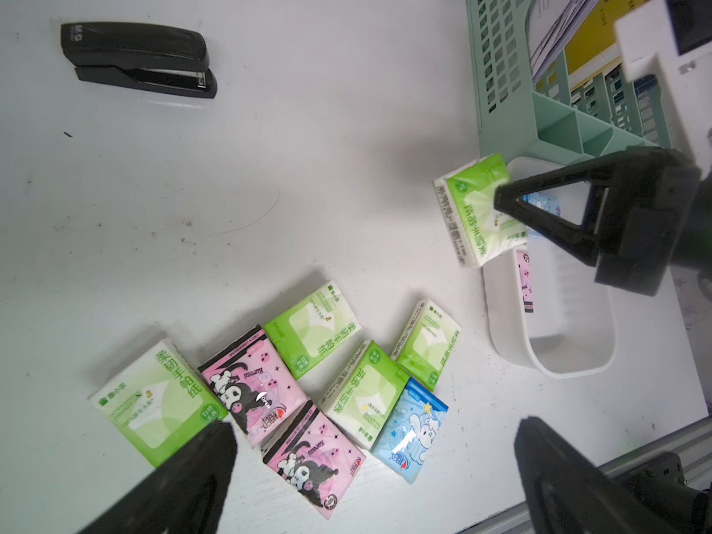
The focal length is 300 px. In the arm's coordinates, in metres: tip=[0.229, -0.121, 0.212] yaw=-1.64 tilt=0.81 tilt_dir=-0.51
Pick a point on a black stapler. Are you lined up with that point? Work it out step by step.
Black stapler: pixel (126, 54)
Going straight down, the gripper lands at: (290, 376)
Error right in the image ≈ -0.148 m
Error up in the image ≈ 0.238 m
Image right, in the arm's axes = (cos(yaw), sin(yaw)) = (cos(-1.64), sin(-1.64)) = (-0.069, -0.998)
Image up, in the arm's axes = (-sin(yaw), cos(yaw)) = (0.998, -0.069)
Move = error right × image right + error up × image up = -0.148 × (-0.069, -0.998) + 0.238 × (0.998, -0.069) = (0.248, 0.131) m
Goal = tip + move = (0.229, -0.121) + (0.248, 0.131) = (0.477, 0.010) m
Length of the move = √(0.248² + 0.131²) = 0.280 m
Lined up (within 0.02 m)? 0.280 ≥ 0.02, so no
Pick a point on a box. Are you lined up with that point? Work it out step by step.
Box: pixel (357, 403)
Going straight down, the gripper lands at: (290, 376)
Error right in the image ≈ 0.060 m
Error up in the image ≈ -0.023 m
Image right, in the arm's axes = (cos(yaw), sin(yaw)) = (cos(-1.64), sin(-1.64)) = (-0.069, -0.998)
Image up, in the arm's axes = (-sin(yaw), cos(yaw)) = (0.998, -0.069)
Move = error right × image right + error up × image up = 0.060 × (-0.069, -0.998) + (-0.023) × (0.998, -0.069) = (-0.027, -0.058) m
Goal = tip + move = (0.229, -0.121) + (-0.027, -0.058) = (0.202, -0.179) m
Length of the move = √((-0.027)² + (-0.058)²) = 0.064 m
Lined up (within 0.02 m)? 0.064 ≥ 0.02, so no
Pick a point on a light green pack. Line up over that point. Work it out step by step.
Light green pack: pixel (155, 401)
Going straight down, the gripper lands at: (290, 376)
Error right in the image ≈ -0.092 m
Error up in the image ≈ -0.012 m
Image right, in the arm's axes = (cos(yaw), sin(yaw)) = (cos(-1.64), sin(-1.64)) = (-0.069, -0.998)
Image up, in the arm's axes = (-sin(yaw), cos(yaw)) = (0.998, -0.069)
Move = error right × image right + error up × image up = -0.092 × (-0.069, -0.998) + (-0.012) × (0.998, -0.069) = (-0.006, 0.093) m
Goal = tip + move = (0.229, -0.121) + (-0.006, 0.093) = (0.223, -0.028) m
Length of the move = √((-0.006)² + 0.093²) = 0.093 m
Lined up already (within 0.02 m)? 0.093 ≥ 0.02, so no
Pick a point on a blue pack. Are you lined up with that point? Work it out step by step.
Blue pack: pixel (407, 434)
Going straight down, the gripper lands at: (290, 376)
Error right in the image ≈ 0.110 m
Error up in the image ≈ -0.053 m
Image right, in the arm's axes = (cos(yaw), sin(yaw)) = (cos(-1.64), sin(-1.64)) = (-0.069, -0.998)
Image up, in the arm's axes = (-sin(yaw), cos(yaw)) = (0.998, -0.069)
Move = error right × image right + error up × image up = 0.110 × (-0.069, -0.998) + (-0.053) × (0.998, -0.069) = (-0.060, -0.106) m
Goal = tip + move = (0.229, -0.121) + (-0.060, -0.106) = (0.169, -0.227) m
Length of the move = √((-0.060)² + (-0.106)²) = 0.122 m
Lined up (within 0.02 m)? 0.122 ≥ 0.02, so no
